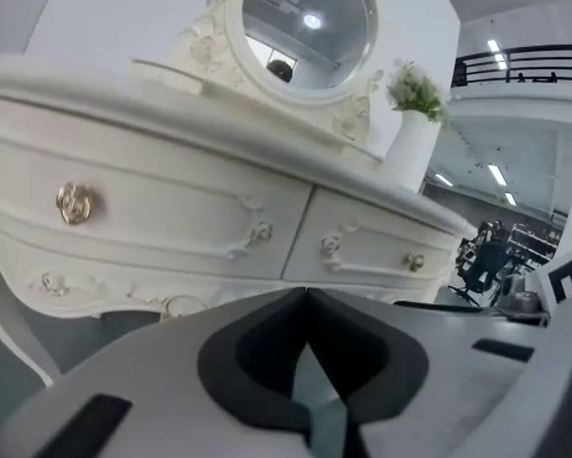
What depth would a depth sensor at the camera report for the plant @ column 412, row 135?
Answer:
Along the camera's viewing axis, the plant @ column 412, row 135 is 40.3 cm out.
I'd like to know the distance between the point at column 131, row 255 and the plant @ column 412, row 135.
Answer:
A string stretched from the point at column 131, row 255 to the plant @ column 412, row 135 would measure 61.6 cm.
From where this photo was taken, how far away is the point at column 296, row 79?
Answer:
The point at column 296, row 79 has a depth from the camera of 44.2 cm.
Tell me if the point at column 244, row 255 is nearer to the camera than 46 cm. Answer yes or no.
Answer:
Yes.
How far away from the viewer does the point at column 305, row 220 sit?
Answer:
The distance from the camera to the point at column 305, row 220 is 20.2 cm.
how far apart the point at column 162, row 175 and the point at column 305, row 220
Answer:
From the point at column 162, row 175 to the point at column 305, row 220 it is 14.3 cm.
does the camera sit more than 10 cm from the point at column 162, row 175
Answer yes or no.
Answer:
Yes.
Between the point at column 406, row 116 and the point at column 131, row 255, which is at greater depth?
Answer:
Of the pair the point at column 406, row 116 and the point at column 131, row 255, the one farther out is the point at column 406, row 116.
